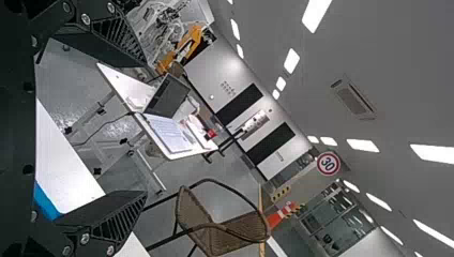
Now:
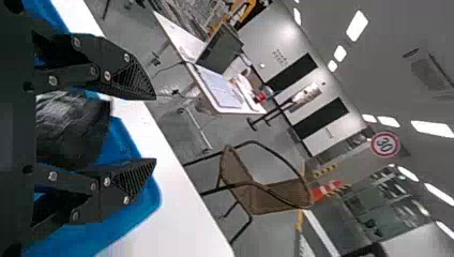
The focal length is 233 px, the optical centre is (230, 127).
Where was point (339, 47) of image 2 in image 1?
[280, 78]
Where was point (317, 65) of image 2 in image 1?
[263, 94]
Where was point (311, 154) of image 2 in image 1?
[266, 178]
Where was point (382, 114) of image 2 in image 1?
[323, 135]
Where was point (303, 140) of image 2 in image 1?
[257, 166]
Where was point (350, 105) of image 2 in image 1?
[295, 128]
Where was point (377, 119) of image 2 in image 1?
[319, 139]
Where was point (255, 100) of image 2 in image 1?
[206, 137]
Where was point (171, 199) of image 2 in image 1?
out of view
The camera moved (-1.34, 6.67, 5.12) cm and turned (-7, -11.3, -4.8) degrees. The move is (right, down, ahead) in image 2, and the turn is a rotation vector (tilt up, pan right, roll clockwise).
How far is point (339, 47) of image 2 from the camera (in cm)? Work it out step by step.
Same point in image 1: (280, 78)
Lens distortion: small
Without the rotation = (280, 78) rotated by (7, 11.3, 4.8) degrees = (339, 50)
Shift in y = 50 − 47 = 3 px, too small to triangulate
Estimated depth ≈ 618.5 cm
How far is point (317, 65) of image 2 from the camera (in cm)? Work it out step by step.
Same point in image 1: (263, 94)
Lens distortion: small
Without the rotation = (263, 94) rotated by (7, 11.3, 4.8) degrees = (318, 67)
Shift in y = 67 − 65 = 2 px, too small to triangulate
Estimated depth ≈ 877.8 cm
